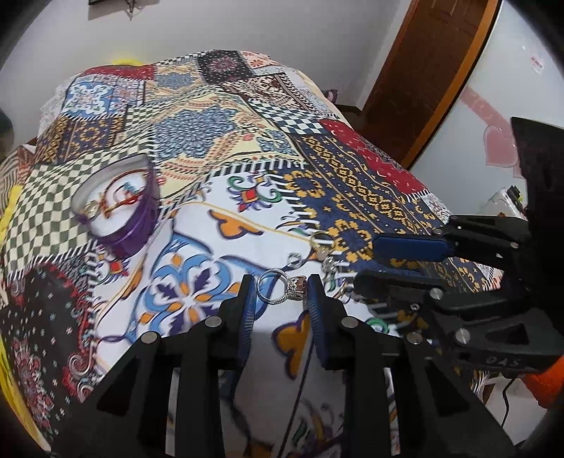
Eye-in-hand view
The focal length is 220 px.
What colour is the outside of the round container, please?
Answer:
The outside of the round container is purple.
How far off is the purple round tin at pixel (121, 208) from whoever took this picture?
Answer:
~15.2 centimeters
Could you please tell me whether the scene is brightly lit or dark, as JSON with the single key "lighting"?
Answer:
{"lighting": "brightly lit"}
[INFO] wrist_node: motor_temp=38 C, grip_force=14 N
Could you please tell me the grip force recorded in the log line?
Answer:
The recorded grip force is 14 N.
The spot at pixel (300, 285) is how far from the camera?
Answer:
~13.1 centimeters
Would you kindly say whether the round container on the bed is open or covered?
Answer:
Open, uncovered
